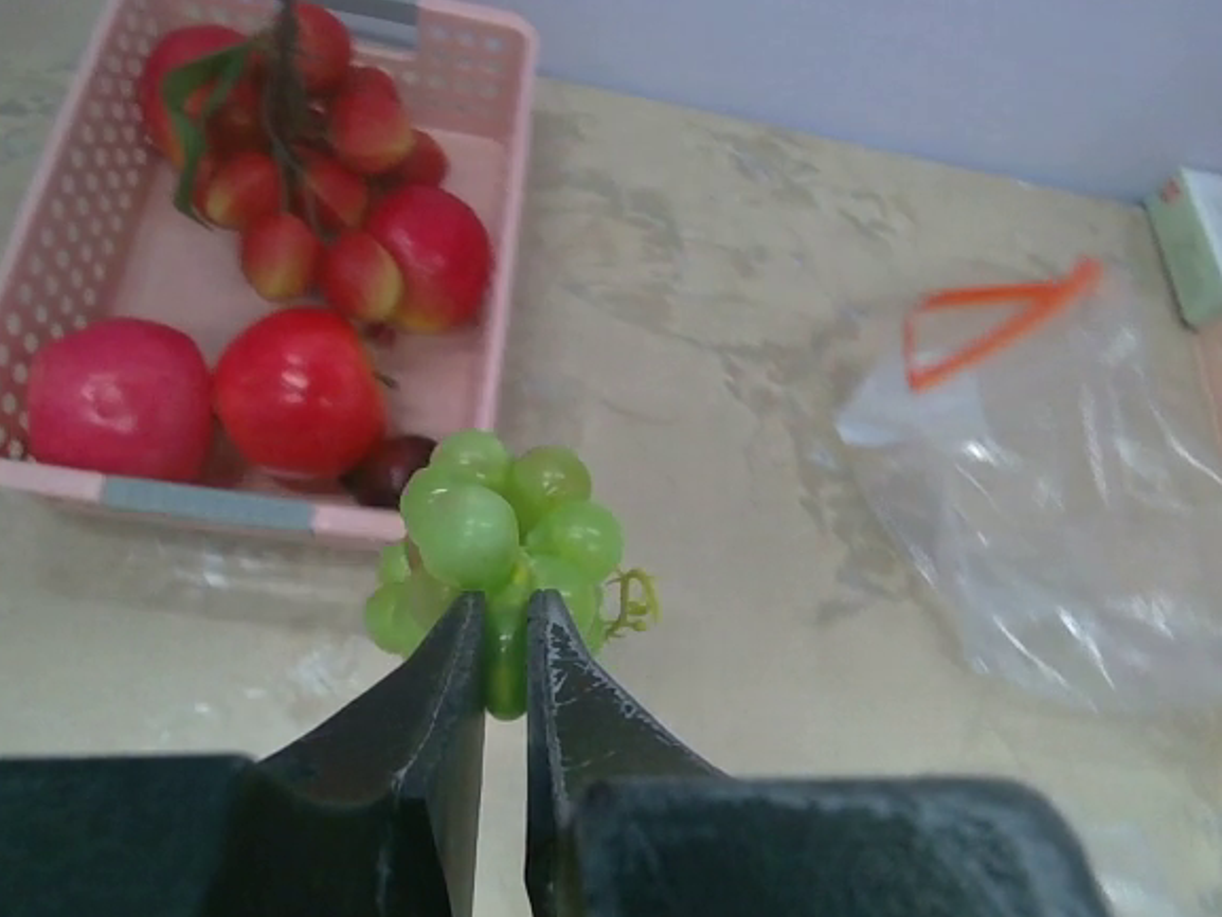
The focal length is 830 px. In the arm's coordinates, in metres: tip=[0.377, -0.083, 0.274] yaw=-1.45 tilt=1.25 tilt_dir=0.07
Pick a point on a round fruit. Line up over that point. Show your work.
Round fruit: at (297, 386)
Where the gripper would land: (438, 744)
Error right in the image ≈ -0.071 m
Error up in the image ≈ 0.137 m
Image right, in the arm's axes = (cos(yaw), sin(yaw)) = (cos(-1.45), sin(-1.45)) = (0.121, -0.993)
Image up, in the arm's axes = (-sin(yaw), cos(yaw)) = (0.993, 0.121)
Move = error right × image right + error up × image up = -0.071 × (0.121, -0.993) + 0.137 × (0.993, 0.121) = (0.127, 0.087) m
Target = tip + move = (0.377, -0.083) + (0.127, 0.087) = (0.504, 0.004) m
Length of the move = √(0.127² + 0.087²) = 0.154 m
Lined up before moving (within 0.02 m)? 0.154 ≥ 0.02, so no
